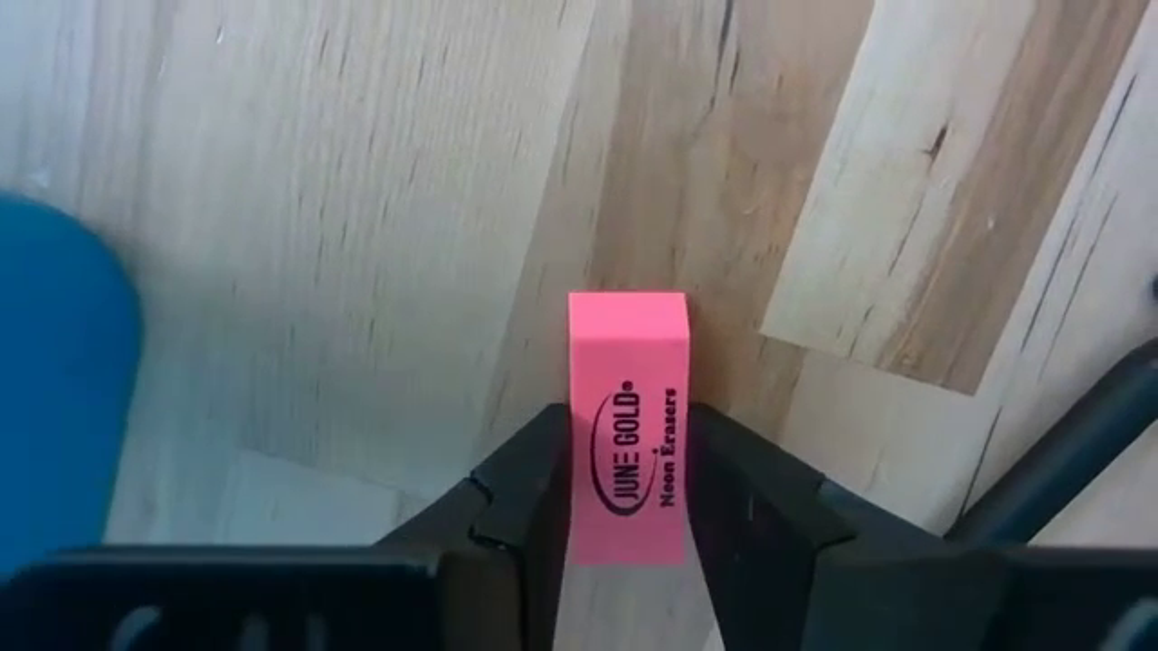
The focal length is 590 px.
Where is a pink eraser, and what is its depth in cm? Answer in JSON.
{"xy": [625, 324], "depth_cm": 9.4}
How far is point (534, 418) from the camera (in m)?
0.097
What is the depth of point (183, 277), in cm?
9.5
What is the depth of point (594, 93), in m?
0.091
